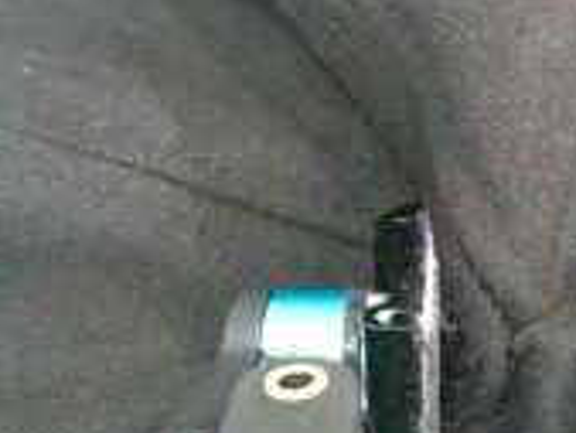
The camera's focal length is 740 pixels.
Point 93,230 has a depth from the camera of 6.1 inches.
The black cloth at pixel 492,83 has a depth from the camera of 4.3 inches.
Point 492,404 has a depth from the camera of 4.0 inches.
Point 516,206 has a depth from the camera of 4.2 inches.
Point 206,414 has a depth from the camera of 2.9 inches.
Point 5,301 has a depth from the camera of 6.1 inches.
